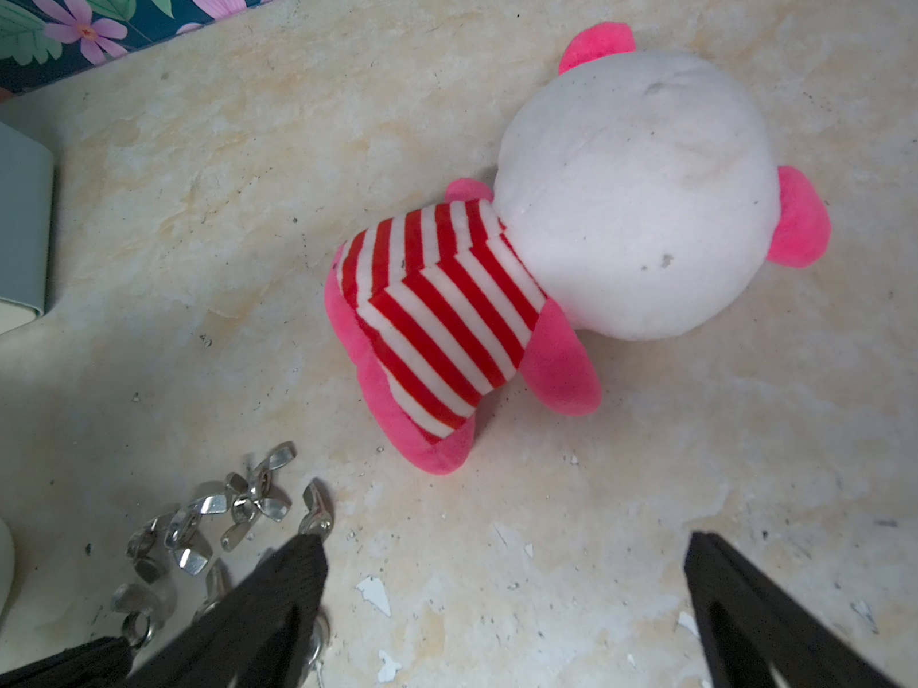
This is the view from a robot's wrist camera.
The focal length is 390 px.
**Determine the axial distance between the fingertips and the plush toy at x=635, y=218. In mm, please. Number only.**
69

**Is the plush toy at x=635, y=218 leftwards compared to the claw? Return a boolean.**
false

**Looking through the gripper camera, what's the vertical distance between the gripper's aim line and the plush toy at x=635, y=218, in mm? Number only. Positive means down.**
-63

